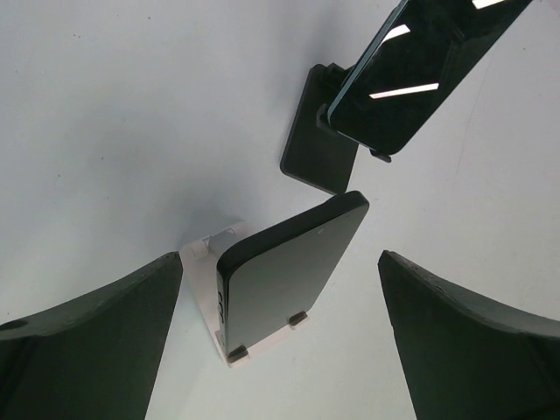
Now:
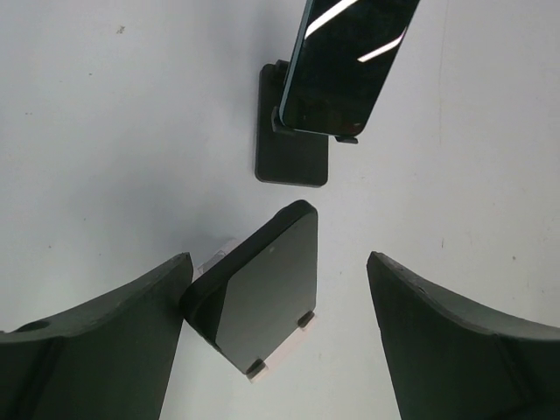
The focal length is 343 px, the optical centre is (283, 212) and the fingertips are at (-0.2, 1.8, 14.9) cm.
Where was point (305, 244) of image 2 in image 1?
[343, 237]
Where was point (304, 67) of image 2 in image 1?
[368, 74]
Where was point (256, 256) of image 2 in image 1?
[304, 234]
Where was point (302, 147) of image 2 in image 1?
[331, 152]
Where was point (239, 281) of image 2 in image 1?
[273, 256]
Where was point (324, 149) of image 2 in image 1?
[350, 160]
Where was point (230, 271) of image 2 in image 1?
[273, 244]
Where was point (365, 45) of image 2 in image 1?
[430, 72]
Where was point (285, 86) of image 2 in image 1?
[343, 86]
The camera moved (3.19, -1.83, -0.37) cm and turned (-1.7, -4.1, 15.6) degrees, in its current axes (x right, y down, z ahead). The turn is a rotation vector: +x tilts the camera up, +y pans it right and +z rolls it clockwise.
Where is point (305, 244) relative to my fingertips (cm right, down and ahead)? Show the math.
Same point in image 1: (343, 237)
Lens distortion: small
With the camera's turn undone = (343, 237) rotated by (1.7, 4.1, -15.6) degrees = (372, 207)
Parallax in x = 372 - 305 = 67 px
Pixels from centre = 372 - 283 = 89 px
Depth = (focal length * move right - pixels from centre * move ahead) / parallax = (343 * 3.19 - 89 * (-0.37)) / 67 = (1094.17 - (-32.93)) / 67 = 1127.1 / 67 = 16.8 cm
Right of the camera = (x - centre x) * depth / focal length = (305 - 283) * 16.8 / 343 = 1.1 cm
Down from the camera = (y - centre y) * depth / focal length = (244 - 212) * 16.8 / 343 = 1.6 cm
From the fingertips = (right, down, depth) - fingertips = (1.1, 1.6, 16.8) - (-0.2, 1.8, 14.9) = (1.3, -0.2, 1.9) cm
Is that point where the fingertips would close? maybe
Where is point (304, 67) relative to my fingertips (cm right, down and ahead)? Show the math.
Same point in image 1: (368, 74)
Lens distortion: small
With the camera's turn undone = (368, 74) rotated by (1.7, 4.1, -15.6) degrees = (352, 38)
Parallax in x = 352 - 304 = 48 px
Pixels from centre = 352 - 283 = 69 px
Depth = (focal length * move right - pixels from centre * move ahead) / parallax = (343 * 3.19 - 69 * (-0.37)) / 48 = (1094.17 - (-25.53)) / 48 = 1119.7 / 48 = 23.3 cm
Right of the camera = (x - centre x) * depth / focal length = (304 - 283) * 23.3 / 343 = 1.4 cm
Down from the camera = (y - centre y) * depth / focal length = (67 - 212) * 23.3 / 343 = -9.8 cm
From the fingertips = (right, down, depth) - fingertips = (1.4, -9.8, 23.3) - (-0.2, 1.8, 14.9) = (1.6, -11.6, 8.4) cm
Is that point where the fingertips would close? no
